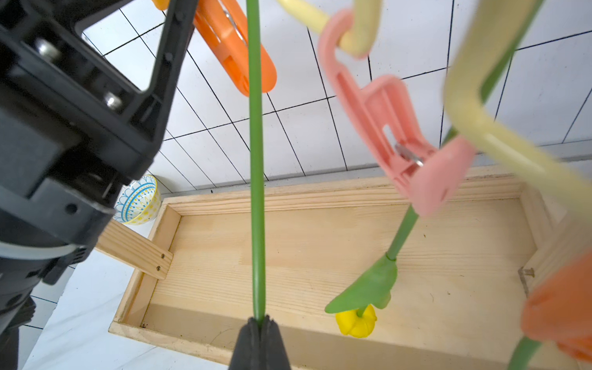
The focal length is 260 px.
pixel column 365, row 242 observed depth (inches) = 15.0
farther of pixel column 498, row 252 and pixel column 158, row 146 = pixel column 498, row 252
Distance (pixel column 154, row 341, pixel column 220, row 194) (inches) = 9.1
